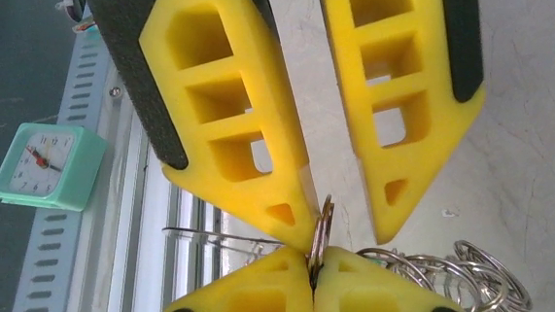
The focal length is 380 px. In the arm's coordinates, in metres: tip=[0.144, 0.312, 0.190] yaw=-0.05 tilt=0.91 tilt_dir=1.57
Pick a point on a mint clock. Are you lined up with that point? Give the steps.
Mint clock: at (49, 167)
Spot straight below the gripper: (330, 295)
Gap right in the image ≈ -0.208 m
Gap up in the image ≈ 0.087 m
Image right, in the arm's axes = (cos(yaw), sin(yaw)) = (cos(-0.05), sin(-0.05)) = (0.999, -0.050)
Image up, in the arm's axes = (-sin(yaw), cos(yaw)) = (0.050, 0.999)
Move = gap right × image right + gap up × image up = -0.208 × (0.999, -0.050) + 0.087 × (0.050, 0.999) = (-0.203, 0.097) m
Goal = tip + move = (0.144, 0.312) + (-0.203, 0.097) = (-0.059, 0.409) m
Distance to move = √((-0.203)² + 0.097²) = 0.225 m
Lined up (within 0.02 m)? 0.225 ≥ 0.02, so no
